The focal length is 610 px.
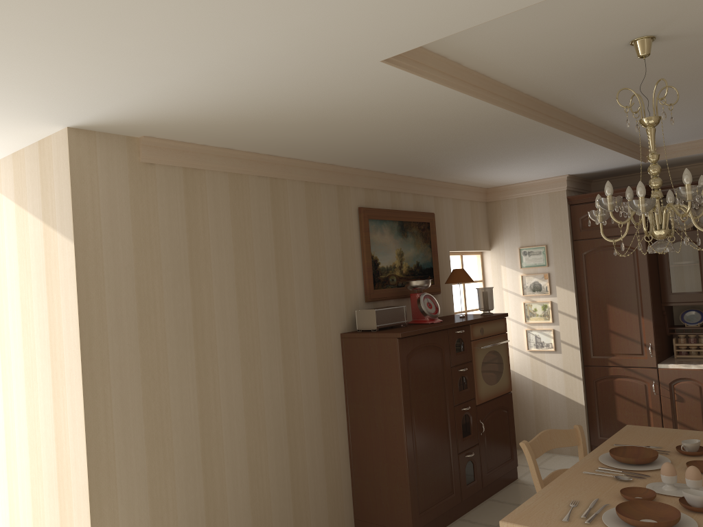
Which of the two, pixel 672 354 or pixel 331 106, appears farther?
pixel 672 354

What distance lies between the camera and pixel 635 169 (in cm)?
538

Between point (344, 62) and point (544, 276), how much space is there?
12.6 ft

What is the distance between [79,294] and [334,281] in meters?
1.76

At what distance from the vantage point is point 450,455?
420cm

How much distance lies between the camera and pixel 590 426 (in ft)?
17.6

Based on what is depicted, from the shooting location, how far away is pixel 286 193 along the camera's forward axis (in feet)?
12.7

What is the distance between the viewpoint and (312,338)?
3.93 metres

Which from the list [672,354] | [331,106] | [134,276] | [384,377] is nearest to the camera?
[331,106]

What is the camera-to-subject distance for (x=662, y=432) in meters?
3.21

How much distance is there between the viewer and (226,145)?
3385 millimetres

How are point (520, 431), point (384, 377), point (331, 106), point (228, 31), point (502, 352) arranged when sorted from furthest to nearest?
point (520, 431) → point (502, 352) → point (384, 377) → point (331, 106) → point (228, 31)

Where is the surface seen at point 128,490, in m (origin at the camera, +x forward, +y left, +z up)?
(2.90, 1.06, -1.08)

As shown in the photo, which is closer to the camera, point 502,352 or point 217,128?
point 217,128

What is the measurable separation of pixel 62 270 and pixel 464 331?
2.74 m

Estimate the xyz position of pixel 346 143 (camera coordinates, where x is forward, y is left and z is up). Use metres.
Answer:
(3.55, 0.03, 0.70)

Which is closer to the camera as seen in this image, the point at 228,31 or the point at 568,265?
the point at 228,31

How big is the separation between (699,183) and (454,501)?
2.67m

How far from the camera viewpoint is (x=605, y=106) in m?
3.54

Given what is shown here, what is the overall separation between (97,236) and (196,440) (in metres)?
1.18

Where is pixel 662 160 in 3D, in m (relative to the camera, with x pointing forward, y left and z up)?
(5.01, -2.56, 0.85)

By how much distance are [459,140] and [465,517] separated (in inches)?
101

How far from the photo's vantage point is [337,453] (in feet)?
13.2
